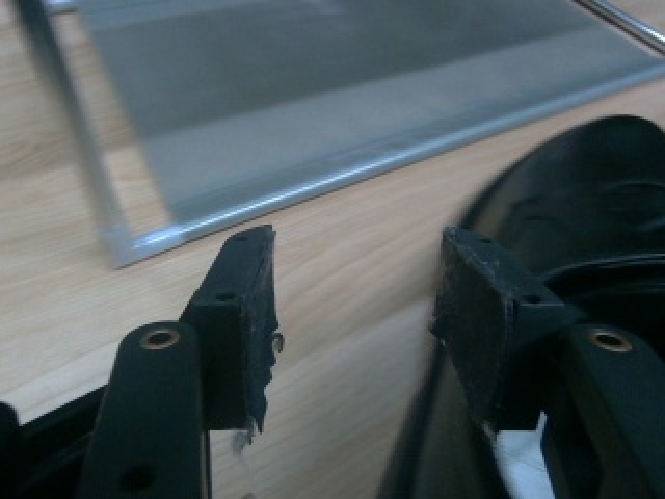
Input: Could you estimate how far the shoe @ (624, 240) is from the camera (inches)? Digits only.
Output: 4.8
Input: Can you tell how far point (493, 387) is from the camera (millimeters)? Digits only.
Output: 79
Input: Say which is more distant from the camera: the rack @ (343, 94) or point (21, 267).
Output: rack @ (343, 94)
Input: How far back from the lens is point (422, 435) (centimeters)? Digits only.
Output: 18.9
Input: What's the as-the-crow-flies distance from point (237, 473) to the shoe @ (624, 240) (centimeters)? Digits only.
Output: 15.3
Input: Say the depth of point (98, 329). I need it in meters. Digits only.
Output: 0.200
